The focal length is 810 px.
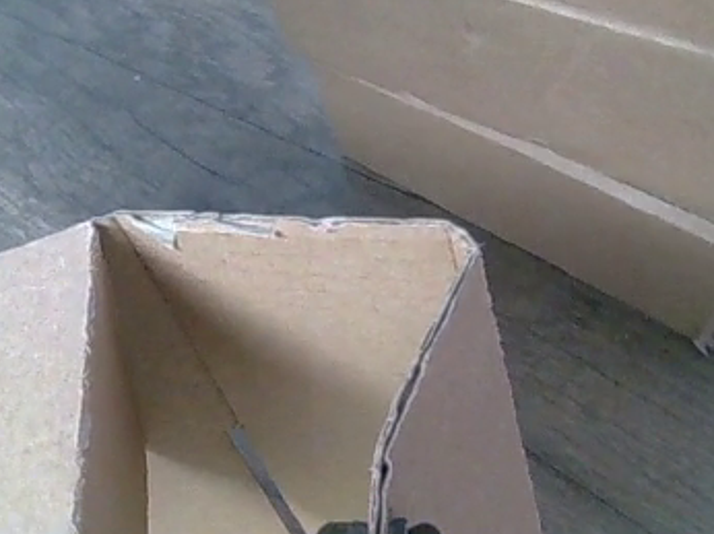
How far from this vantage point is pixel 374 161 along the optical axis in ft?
1.154

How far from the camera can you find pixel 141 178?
1.290 feet

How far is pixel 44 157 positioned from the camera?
1.372 feet

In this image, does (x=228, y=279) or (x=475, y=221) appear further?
(x=475, y=221)

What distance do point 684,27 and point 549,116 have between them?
0.061 m

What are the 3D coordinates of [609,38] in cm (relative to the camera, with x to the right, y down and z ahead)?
(6.6, -5.9, 20.8)

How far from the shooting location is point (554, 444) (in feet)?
0.903

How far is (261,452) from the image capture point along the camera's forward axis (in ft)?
0.543

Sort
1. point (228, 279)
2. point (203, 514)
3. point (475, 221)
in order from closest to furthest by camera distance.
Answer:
1. point (228, 279)
2. point (203, 514)
3. point (475, 221)

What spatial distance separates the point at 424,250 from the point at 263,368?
0.048 m

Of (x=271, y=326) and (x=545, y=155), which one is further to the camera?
(x=545, y=155)

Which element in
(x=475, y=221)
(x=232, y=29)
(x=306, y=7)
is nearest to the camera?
(x=306, y=7)

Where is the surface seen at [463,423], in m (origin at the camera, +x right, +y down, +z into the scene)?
(0.015, 0.022, 0.112)

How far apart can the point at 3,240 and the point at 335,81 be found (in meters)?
0.189

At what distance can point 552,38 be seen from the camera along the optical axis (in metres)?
0.222

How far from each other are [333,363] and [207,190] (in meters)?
0.250

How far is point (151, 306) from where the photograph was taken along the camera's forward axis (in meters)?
0.145

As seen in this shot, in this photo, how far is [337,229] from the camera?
0.121m

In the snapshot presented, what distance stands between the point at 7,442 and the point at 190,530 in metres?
0.072

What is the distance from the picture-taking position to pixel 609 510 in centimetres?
25.9

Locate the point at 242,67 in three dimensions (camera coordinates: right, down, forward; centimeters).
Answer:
(-6.0, -10.4, 42.2)

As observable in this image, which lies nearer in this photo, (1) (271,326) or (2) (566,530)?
(1) (271,326)

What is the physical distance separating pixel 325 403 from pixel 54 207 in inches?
11.35
